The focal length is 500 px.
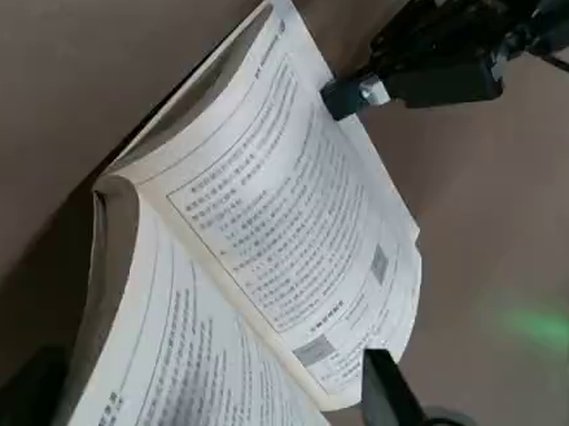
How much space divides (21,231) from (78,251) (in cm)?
2.8

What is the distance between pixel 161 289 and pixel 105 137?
3.72 inches

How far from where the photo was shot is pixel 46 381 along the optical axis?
0.122 meters

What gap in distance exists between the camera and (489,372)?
0.552 metres

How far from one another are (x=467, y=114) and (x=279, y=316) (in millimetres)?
286

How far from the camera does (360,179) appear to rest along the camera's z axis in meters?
0.338

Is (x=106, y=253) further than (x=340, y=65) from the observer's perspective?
No

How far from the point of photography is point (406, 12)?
13.16 inches

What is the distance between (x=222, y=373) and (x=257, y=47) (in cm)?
16.4

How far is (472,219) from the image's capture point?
19.41 inches

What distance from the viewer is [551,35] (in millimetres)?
286

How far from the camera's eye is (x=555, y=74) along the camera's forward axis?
0.597m

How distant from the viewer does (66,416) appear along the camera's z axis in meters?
0.129

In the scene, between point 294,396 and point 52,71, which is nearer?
point 52,71

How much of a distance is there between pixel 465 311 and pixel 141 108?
1.261 ft

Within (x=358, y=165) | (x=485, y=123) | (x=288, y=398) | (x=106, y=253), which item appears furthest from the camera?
(x=485, y=123)

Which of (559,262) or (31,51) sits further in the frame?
(559,262)

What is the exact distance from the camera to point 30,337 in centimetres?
22.2

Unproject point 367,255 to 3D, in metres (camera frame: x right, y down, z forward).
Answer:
(0.052, 0.027, 0.328)

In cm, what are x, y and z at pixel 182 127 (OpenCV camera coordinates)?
(-4.8, -4.0, 23.3)

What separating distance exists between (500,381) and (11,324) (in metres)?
0.524

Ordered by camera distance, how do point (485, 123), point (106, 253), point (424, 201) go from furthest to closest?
point (485, 123) > point (424, 201) > point (106, 253)

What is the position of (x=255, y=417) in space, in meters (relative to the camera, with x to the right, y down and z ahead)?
(-0.012, 0.082, 0.205)
